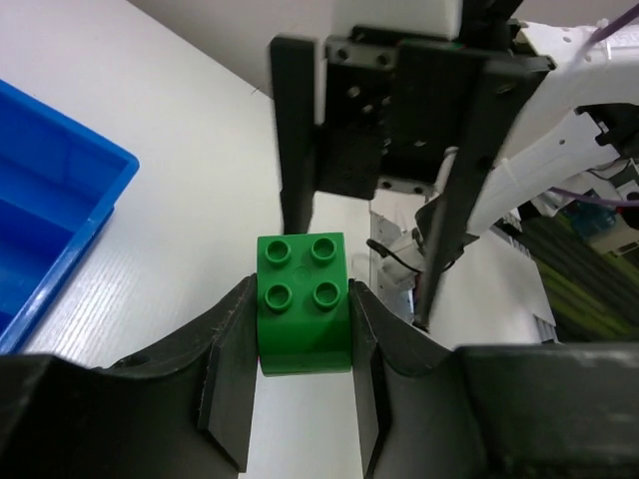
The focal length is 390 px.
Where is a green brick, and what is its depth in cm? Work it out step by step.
Location: (303, 279)
Opposite edges: (298, 234), (306, 372)
Apparent size = √((306 - 298)² + (372 - 234)²) = 138 px
True size ≈ 4.9 cm
Depth = focal length × true size / apparent size = 390 × 4.9 / 138 = 13.8 cm
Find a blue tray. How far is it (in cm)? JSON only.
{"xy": [65, 175], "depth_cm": 39.4}
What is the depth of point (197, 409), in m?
0.07
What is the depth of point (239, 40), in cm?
70.0
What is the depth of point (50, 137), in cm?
36.1
